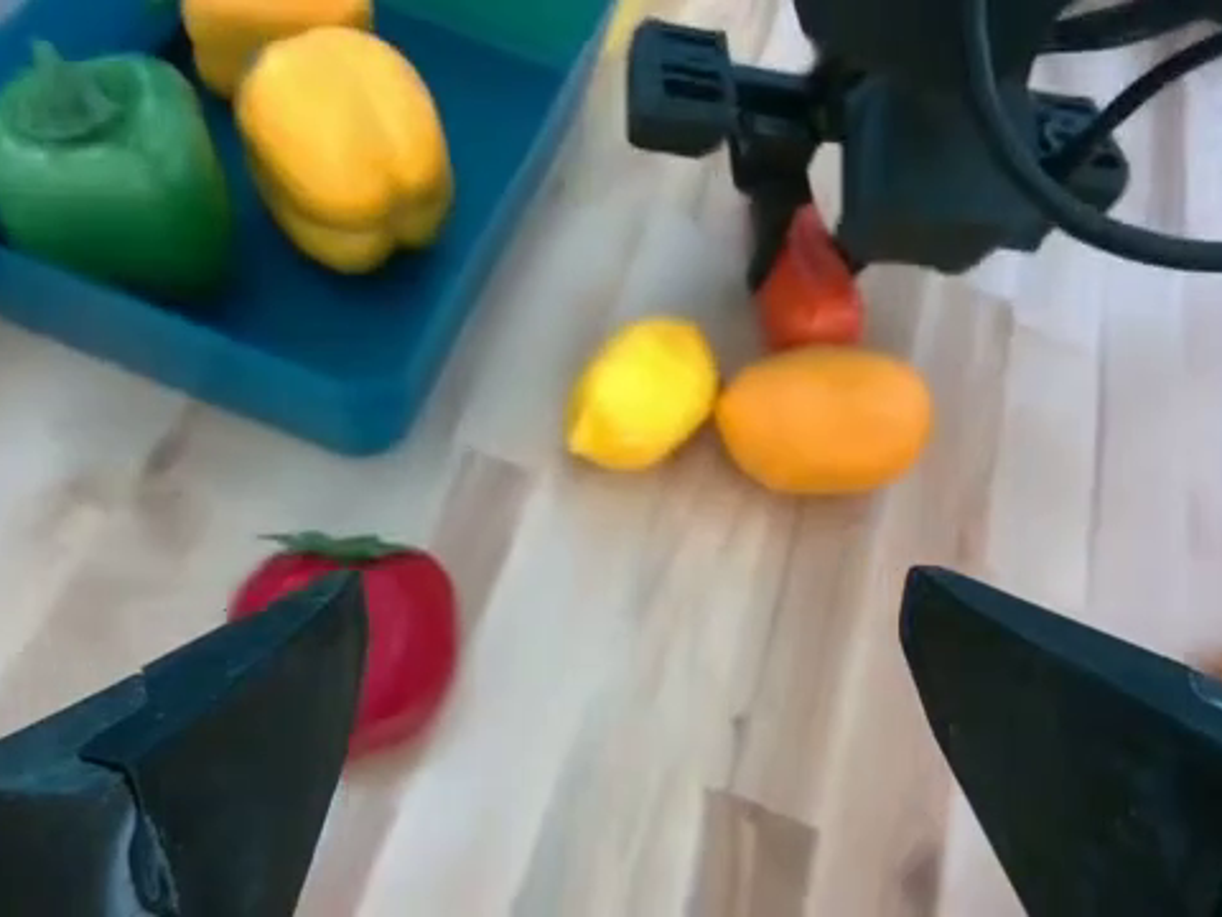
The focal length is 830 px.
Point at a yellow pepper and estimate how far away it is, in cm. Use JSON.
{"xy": [334, 103], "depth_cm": 28.5}
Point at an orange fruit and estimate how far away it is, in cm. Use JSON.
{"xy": [826, 406], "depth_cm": 28.6}
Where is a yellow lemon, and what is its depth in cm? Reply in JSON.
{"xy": [645, 390], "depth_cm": 28.6}
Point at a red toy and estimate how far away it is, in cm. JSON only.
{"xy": [403, 686], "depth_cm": 22.2}
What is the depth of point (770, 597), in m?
0.305
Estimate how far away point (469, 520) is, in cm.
30.1
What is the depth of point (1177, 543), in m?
0.342
